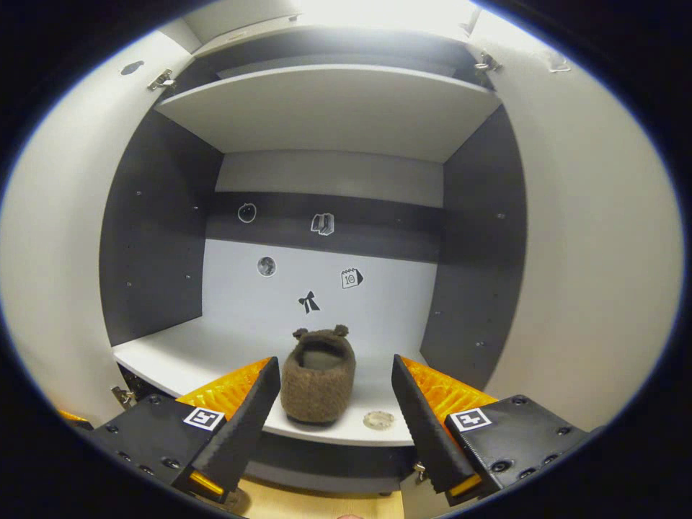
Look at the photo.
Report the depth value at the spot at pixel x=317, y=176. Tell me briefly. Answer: About 42.9 centimeters.
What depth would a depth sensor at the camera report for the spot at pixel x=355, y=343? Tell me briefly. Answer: About 42.3 centimeters.
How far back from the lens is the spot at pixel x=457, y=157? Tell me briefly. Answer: Estimated at 33.6 centimeters.
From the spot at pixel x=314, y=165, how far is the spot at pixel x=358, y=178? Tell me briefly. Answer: It comes to 9.6 centimeters.
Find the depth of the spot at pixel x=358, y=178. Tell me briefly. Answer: About 42.2 centimeters from the camera.
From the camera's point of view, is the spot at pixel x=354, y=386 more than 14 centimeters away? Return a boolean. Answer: true
